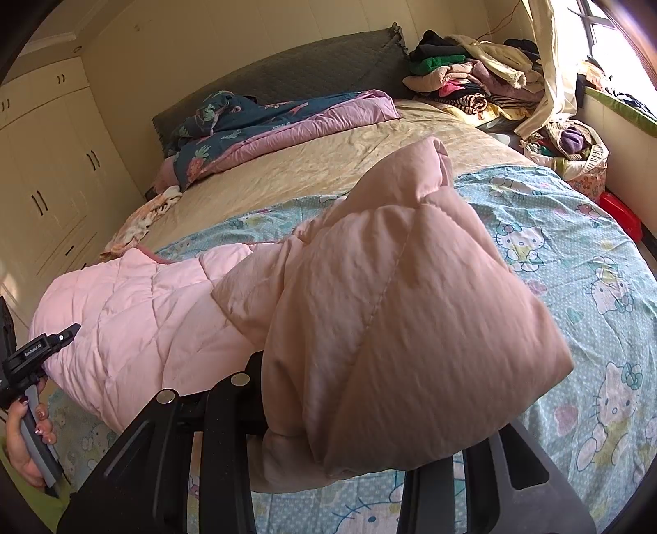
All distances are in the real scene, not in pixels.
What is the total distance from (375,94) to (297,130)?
1.449 ft

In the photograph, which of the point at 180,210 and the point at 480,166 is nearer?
the point at 480,166

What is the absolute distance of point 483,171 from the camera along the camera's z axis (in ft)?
1.500

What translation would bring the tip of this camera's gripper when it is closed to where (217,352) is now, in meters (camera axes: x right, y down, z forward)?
(-0.058, 0.007, -0.012)

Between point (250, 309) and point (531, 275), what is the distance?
1.088 ft

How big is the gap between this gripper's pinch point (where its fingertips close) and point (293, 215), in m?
0.437

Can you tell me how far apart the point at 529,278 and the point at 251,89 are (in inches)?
80.94

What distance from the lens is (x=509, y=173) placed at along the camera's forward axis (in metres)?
0.427

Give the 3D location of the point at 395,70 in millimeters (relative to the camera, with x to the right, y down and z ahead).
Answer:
(505, -1457, 1374)

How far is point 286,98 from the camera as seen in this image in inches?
61.00

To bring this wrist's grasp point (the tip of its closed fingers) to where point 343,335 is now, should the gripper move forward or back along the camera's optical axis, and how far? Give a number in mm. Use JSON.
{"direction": "back", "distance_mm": 72}

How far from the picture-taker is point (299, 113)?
108.9cm

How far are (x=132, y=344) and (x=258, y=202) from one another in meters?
0.582

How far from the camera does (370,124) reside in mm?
1016

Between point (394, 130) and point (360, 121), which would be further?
point (360, 121)

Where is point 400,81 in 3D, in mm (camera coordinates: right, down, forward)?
(544, -1383, 1423)

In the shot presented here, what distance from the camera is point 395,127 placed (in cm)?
87.1

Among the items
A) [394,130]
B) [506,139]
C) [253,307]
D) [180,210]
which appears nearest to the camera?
[253,307]

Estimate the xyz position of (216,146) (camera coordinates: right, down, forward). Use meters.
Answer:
(-0.578, -0.643, 1.112)

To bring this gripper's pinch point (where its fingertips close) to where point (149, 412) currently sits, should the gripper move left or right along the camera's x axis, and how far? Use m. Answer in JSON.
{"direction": "left", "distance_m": 0.056}

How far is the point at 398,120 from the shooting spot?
951mm

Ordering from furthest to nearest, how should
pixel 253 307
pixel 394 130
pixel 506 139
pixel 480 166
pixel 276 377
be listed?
pixel 506 139
pixel 394 130
pixel 480 166
pixel 253 307
pixel 276 377

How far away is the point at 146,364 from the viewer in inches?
4.88

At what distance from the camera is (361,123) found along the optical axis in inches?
39.57

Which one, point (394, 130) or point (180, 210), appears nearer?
point (394, 130)

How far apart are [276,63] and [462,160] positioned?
1.705m

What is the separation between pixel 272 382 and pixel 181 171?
1.507 metres
